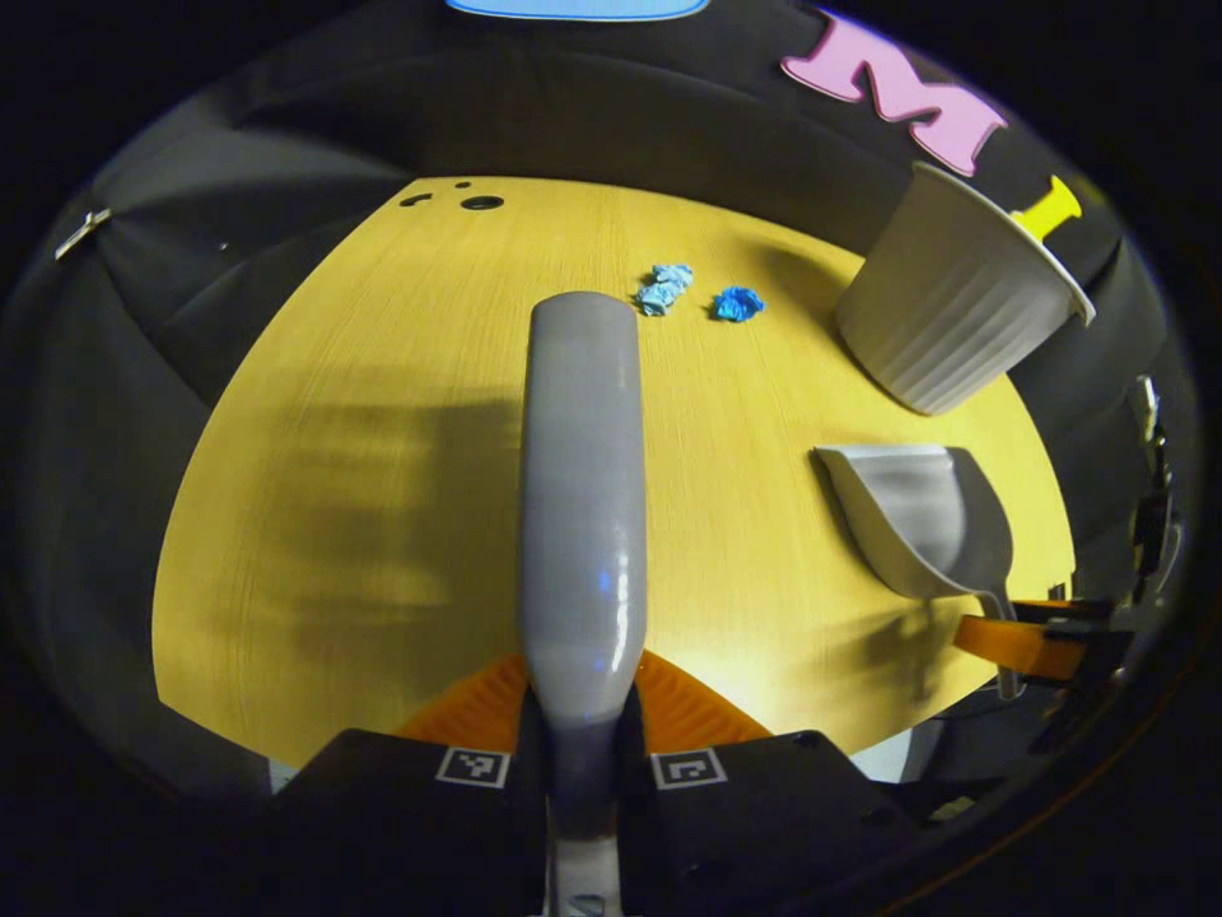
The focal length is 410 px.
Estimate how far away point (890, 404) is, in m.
0.328
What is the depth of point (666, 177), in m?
0.443
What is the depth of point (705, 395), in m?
0.293
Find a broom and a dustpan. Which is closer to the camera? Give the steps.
Broom: at (583, 497), depth ≈ 10.4 cm
Dustpan: at (923, 516), depth ≈ 25.3 cm
Depths: 10.4 < 25.3
Answer: broom
